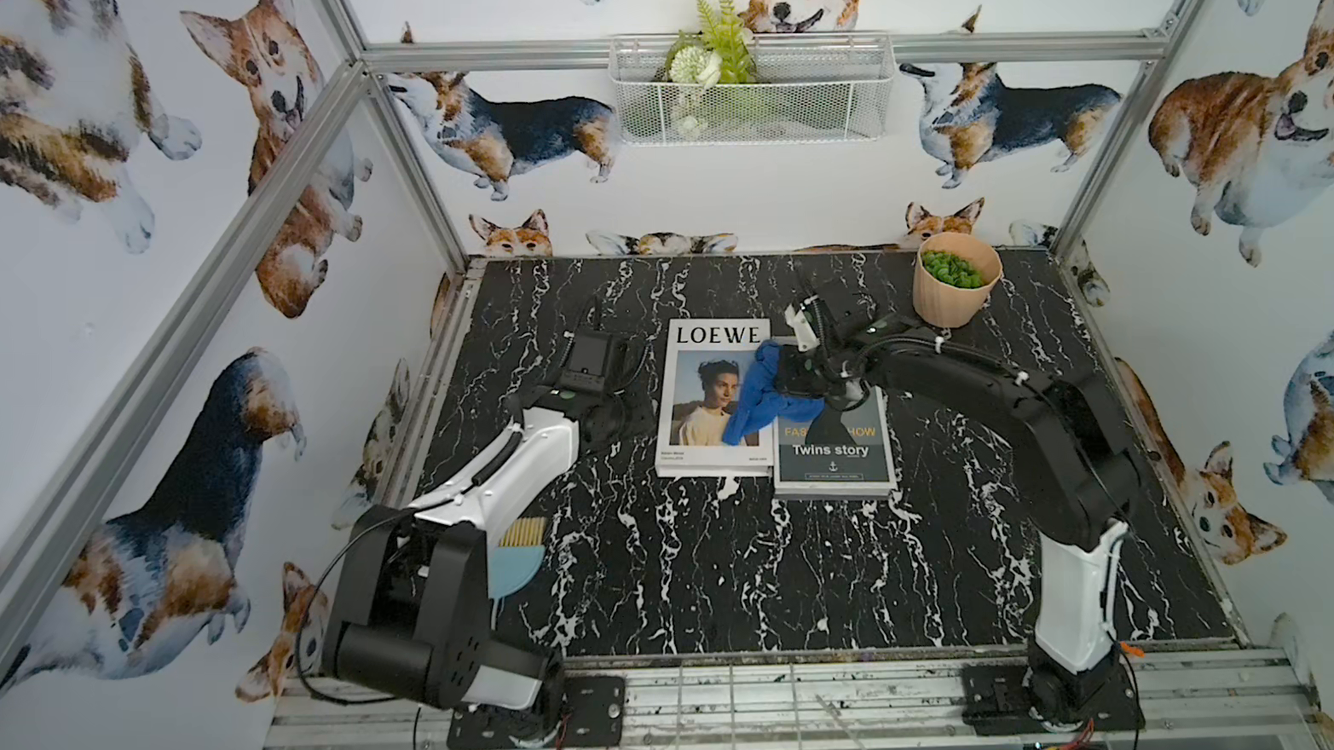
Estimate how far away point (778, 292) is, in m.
1.185
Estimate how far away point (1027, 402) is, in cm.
54.6
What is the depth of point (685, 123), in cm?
90.1
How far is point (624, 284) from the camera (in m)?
1.204
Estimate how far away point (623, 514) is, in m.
0.912
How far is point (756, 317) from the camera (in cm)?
114.8
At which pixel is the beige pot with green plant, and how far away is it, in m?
(955, 274), 1.053 m
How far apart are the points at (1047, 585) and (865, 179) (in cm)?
73.7
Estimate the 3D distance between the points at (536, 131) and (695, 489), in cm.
63.9
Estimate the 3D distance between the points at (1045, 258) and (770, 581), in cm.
82.4
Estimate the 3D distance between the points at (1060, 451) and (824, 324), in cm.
31.4
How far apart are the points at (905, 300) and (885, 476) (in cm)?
38.0
